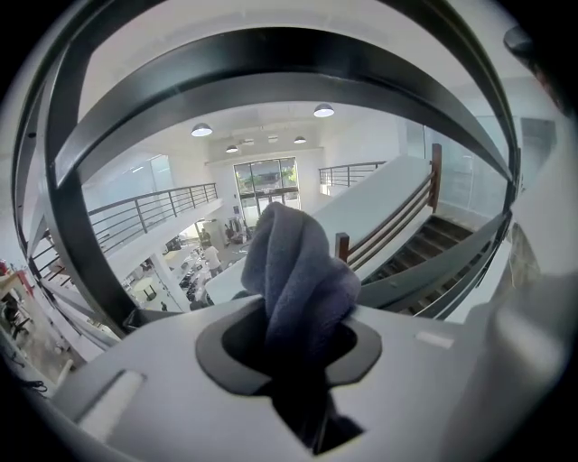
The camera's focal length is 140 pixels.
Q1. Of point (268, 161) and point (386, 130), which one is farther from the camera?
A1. Point (268, 161)

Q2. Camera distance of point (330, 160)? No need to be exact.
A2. Approximately 5.2 m

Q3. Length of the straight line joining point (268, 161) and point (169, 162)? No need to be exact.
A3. Approximately 4.2 m

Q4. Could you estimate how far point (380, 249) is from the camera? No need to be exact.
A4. Approximately 1.7 m

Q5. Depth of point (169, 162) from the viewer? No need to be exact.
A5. Approximately 3.0 m

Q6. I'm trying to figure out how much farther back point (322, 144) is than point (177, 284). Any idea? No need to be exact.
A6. Approximately 2.8 m

